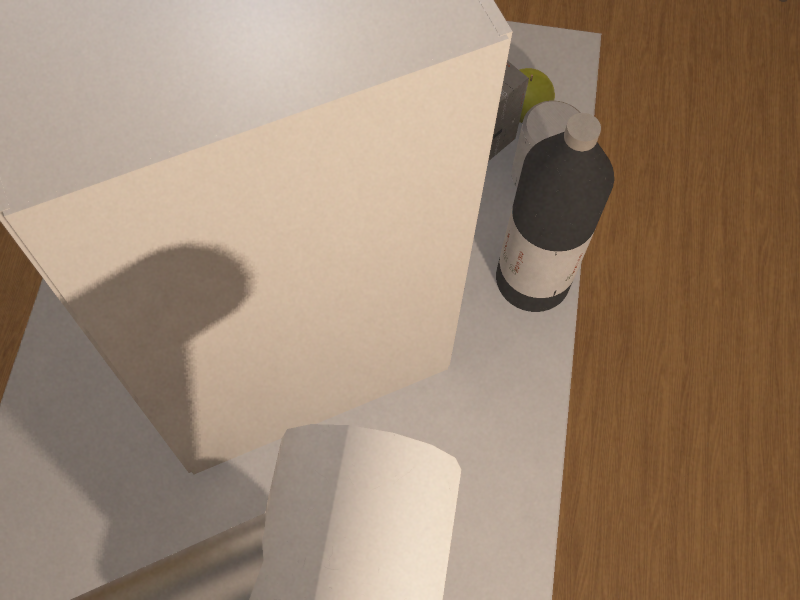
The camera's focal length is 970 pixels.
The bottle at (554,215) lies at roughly 91.6 cm from the camera.
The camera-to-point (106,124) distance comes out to 54.1 cm.
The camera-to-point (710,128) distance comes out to 230.8 cm.
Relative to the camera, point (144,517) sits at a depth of 101.8 cm.
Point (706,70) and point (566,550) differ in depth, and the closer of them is point (566,550).
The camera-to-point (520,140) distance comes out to 111.5 cm.
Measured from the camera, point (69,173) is 52.8 cm away.
